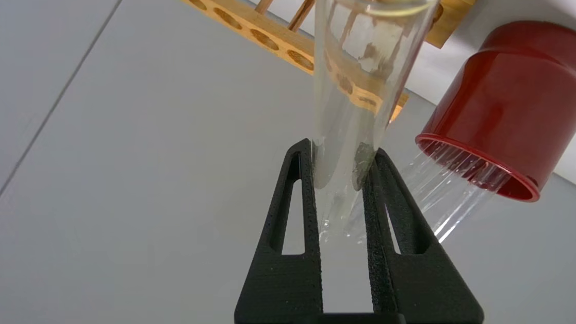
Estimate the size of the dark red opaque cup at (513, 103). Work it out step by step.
True size: about 11.0 cm
Edges: (469, 181), (558, 25)
Apparent size = sqrt((558 - 469)^2 + (181 - 25)^2) = 180 px
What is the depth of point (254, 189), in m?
0.428
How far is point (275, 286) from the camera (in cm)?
7.4
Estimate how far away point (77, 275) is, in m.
0.446
